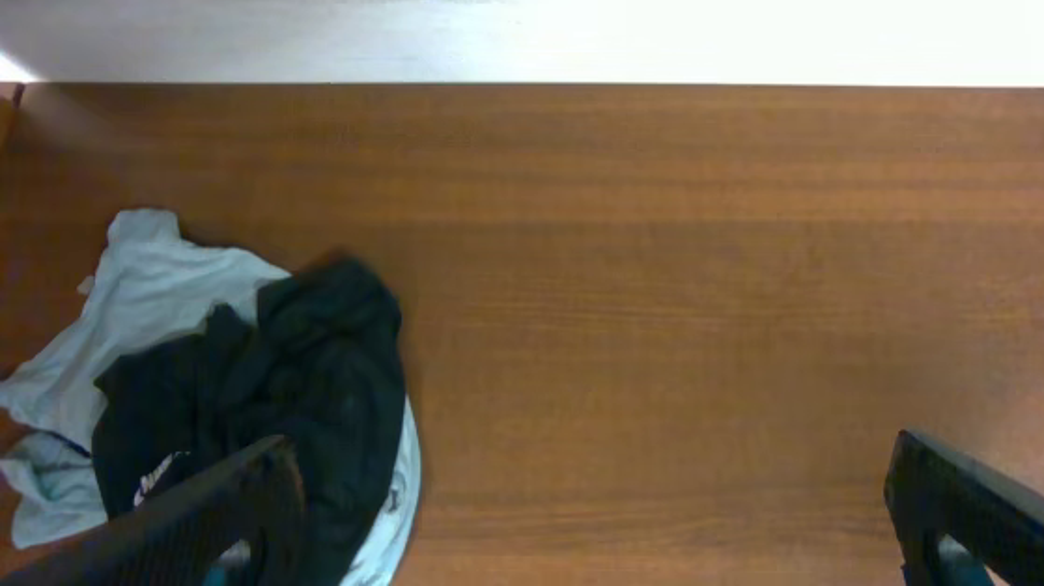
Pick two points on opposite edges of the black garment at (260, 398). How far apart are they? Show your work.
True span ≈ 22.3 cm
Endpoints: (135, 355), (396, 445)
Span in pixels = √((396 − 135)² + (445 − 355)²) = 276 px
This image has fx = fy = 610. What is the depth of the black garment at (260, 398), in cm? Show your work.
Depth = focal length × true span / span in pixels = 610 × 22.3 / 276 = 49.3 cm
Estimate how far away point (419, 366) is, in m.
0.513
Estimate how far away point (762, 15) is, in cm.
51.6
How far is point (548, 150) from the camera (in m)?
0.583
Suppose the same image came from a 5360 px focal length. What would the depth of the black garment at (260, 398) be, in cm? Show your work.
Depth = focal length × true span / span in pixels = 5360 × 22.3 / 276 = 433.1 cm
